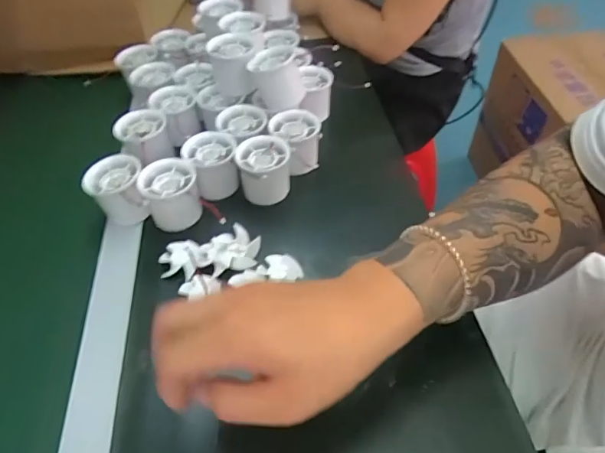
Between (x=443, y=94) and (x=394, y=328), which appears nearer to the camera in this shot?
(x=394, y=328)

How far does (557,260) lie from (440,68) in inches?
25.36

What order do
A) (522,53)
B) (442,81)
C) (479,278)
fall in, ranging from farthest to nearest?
(522,53) > (442,81) > (479,278)

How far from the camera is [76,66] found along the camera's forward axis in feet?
2.309

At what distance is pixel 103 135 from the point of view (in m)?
0.594

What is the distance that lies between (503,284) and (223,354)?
0.651 feet

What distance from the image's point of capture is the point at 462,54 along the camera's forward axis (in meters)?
0.857

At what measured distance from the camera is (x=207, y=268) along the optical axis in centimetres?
42.0

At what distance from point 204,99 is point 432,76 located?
52.1 centimetres

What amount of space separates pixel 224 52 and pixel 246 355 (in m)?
0.389

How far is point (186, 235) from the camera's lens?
0.473 meters

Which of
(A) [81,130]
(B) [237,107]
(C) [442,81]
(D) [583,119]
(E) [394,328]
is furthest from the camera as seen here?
(C) [442,81]

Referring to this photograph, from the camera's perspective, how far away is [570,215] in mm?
322

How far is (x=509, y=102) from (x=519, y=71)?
0.095 metres

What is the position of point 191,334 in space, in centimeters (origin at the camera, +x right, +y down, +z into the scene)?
(-6.1, 5.9, 24.5)

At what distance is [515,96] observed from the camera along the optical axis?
1.275 meters

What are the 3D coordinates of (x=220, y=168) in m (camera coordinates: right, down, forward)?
(-0.085, -0.060, 0.466)

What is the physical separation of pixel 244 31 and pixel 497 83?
3.154ft

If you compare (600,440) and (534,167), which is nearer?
(534,167)

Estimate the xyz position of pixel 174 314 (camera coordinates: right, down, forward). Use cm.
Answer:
(-7.4, 5.1, 26.0)

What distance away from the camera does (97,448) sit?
398 mm

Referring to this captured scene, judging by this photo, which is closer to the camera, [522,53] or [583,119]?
[583,119]

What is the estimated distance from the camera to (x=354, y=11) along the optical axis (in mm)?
682
